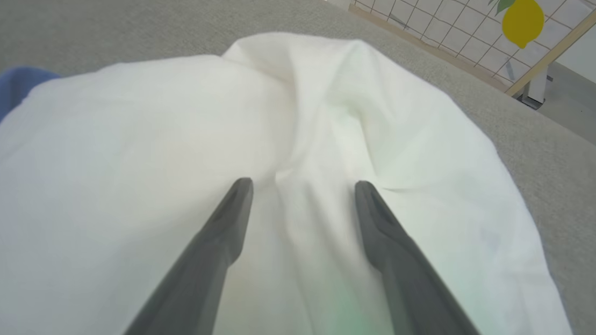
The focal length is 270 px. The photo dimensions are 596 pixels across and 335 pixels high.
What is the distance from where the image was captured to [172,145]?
0.382 ft

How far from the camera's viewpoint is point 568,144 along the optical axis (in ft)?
0.632

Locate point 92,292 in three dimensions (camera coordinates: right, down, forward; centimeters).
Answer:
(-7.6, 4.7, 9.6)

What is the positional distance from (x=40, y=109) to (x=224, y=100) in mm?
82

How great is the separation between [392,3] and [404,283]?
751mm

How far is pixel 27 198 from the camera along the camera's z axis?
102 mm

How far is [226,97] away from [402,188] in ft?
0.293

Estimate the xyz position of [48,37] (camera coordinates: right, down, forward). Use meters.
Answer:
(-0.174, -0.091, 0.174)

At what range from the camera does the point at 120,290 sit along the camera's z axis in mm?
98

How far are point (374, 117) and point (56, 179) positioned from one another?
13.7 centimetres

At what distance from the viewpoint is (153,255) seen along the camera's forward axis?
0.343 feet

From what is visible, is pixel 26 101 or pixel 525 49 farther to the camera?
pixel 525 49

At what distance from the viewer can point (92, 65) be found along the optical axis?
166mm

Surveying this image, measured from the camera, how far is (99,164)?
0.360 feet

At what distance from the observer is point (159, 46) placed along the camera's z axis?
7.06 inches

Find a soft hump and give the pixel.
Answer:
(324,77)

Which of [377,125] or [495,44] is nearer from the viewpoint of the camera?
[377,125]

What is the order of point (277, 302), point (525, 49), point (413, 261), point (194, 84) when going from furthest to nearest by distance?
point (525, 49) → point (194, 84) → point (277, 302) → point (413, 261)
